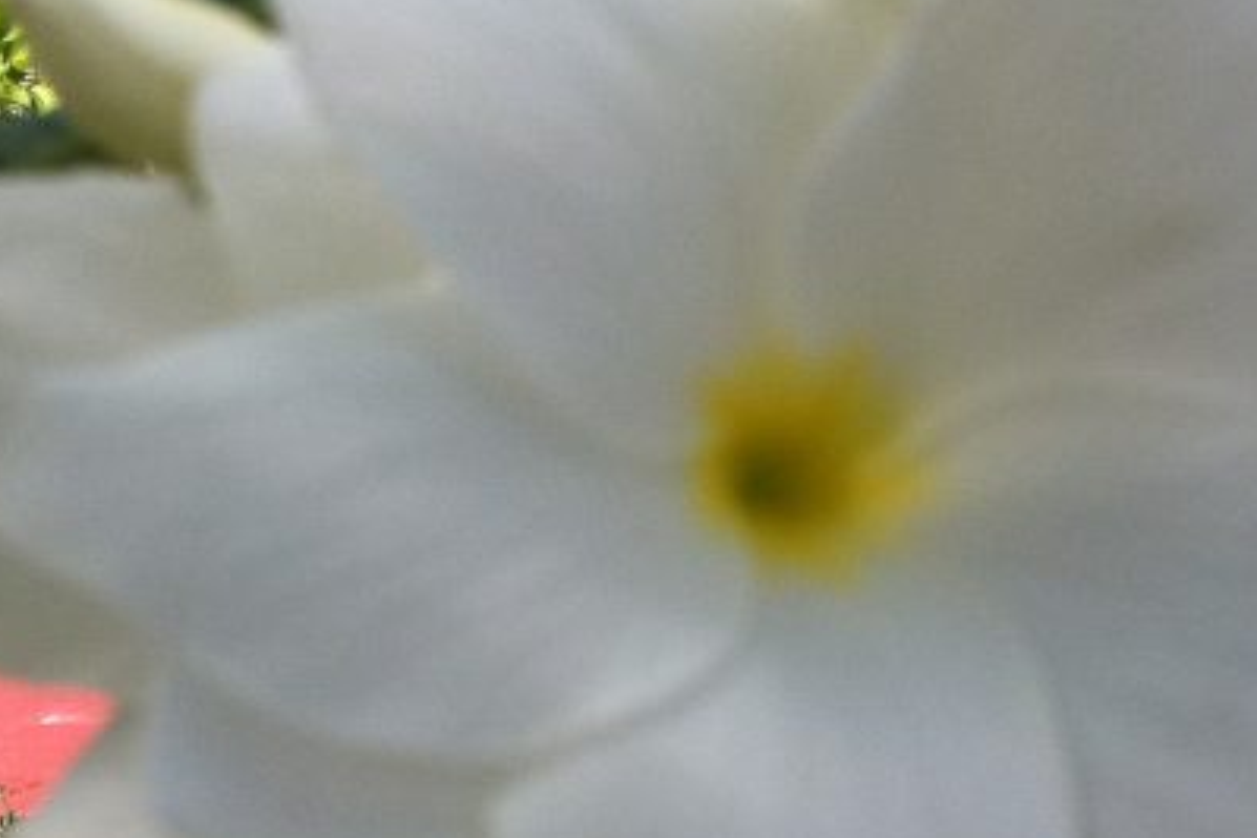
Query: At what distance from the camera does the white flower petal near <376, 530> appear?
Result: 34.8 cm
Query: depth from camera for the point at <741, 155>
Result: 35.5 cm
Query: How far back from the lens is the point at <1176, 470>?
Result: 35.3 cm
Query: What's the depth to the point at <515, 748>?
Result: 34.7 cm
Query: what depth is the point at <379, 789> at
Result: 34.8 cm
Query: What distance separates the white flower petal near <376, 530> from the point at <379, 789>?
Result: 2.2 cm
Query: Please determine how far apart the point at <741, 155> and the point at <1176, 470> are.
Result: 4.7 cm
